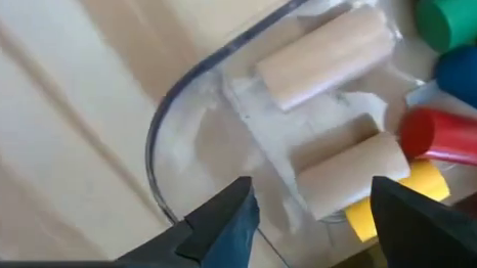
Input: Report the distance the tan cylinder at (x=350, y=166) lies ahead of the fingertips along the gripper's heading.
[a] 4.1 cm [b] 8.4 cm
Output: b
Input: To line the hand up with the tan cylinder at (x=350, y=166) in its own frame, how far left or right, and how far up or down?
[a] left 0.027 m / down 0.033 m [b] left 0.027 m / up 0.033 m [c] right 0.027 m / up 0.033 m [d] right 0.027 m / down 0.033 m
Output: d
